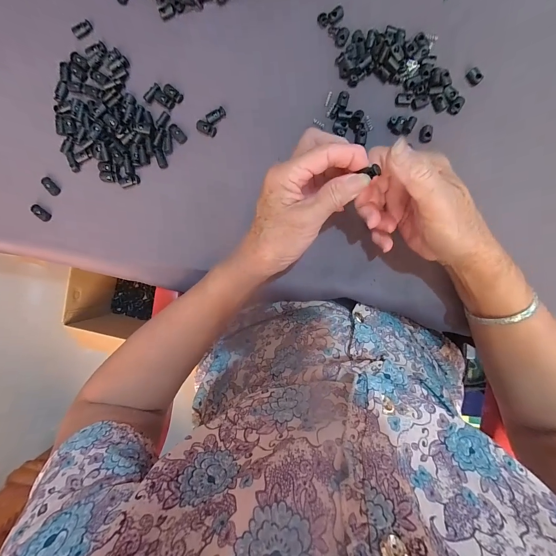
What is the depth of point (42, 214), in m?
0.30
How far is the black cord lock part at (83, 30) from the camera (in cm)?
29.9
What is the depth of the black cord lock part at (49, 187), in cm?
30.7
